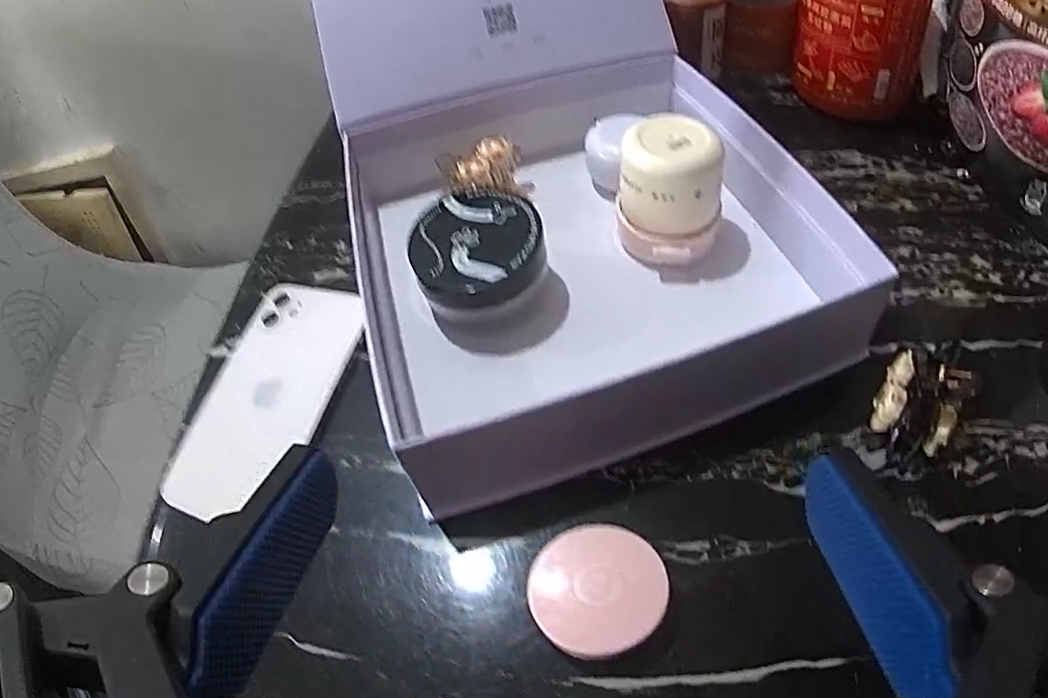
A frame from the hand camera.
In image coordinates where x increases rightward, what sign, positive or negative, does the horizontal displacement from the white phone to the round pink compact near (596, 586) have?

positive

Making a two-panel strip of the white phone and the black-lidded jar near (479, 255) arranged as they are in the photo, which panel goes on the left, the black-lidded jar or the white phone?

the white phone

